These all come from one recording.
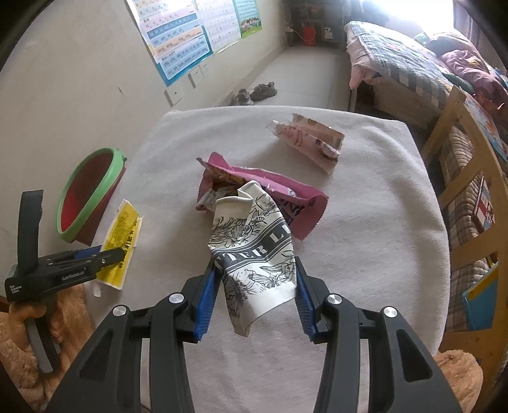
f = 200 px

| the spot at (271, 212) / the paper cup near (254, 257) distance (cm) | 3.0 |
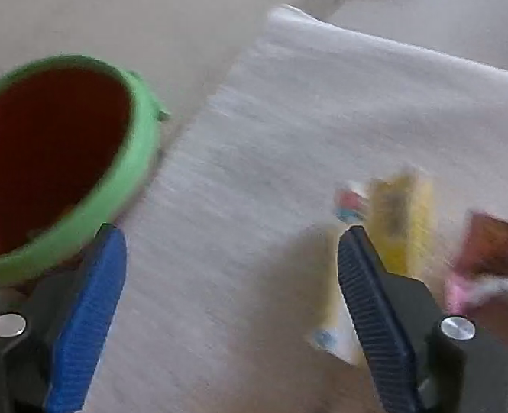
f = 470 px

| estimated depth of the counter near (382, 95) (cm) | 35.2 |
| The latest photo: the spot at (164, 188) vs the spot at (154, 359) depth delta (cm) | 6.2 |
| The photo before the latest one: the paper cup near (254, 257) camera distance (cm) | 10.6 |
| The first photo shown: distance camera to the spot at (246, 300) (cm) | 8.9 |
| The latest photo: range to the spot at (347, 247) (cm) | 11.2 |
